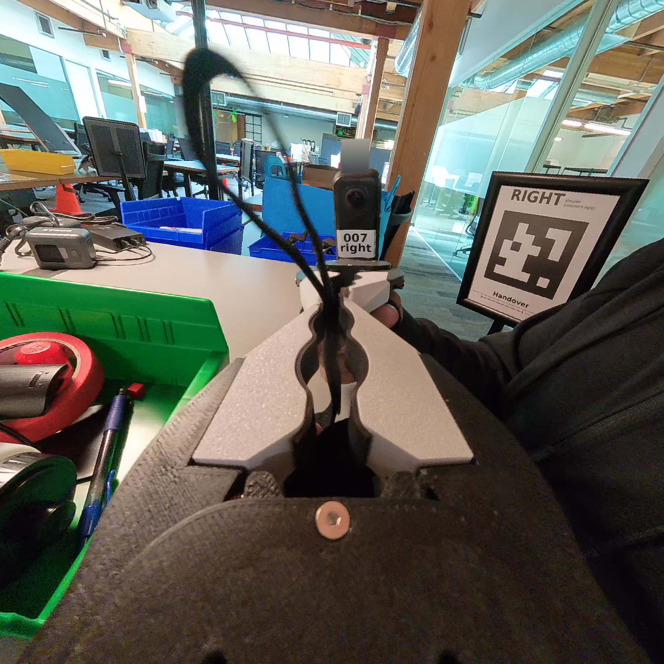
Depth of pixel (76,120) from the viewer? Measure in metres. In this image, the depth of pixel (76,120) is roughly 4.934m.
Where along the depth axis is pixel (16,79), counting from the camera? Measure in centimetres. The distance from the camera to pixel (16,79) is 442.3cm.
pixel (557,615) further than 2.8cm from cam yes
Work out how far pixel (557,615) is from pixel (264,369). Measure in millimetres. The actual distance between pixel (557,615) and pixel (264,369) is close to 79mm.
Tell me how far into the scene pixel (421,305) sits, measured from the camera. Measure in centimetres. From the viewpoint of this photo, pixel (421,305) is 265.3cm away.
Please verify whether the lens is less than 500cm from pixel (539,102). yes
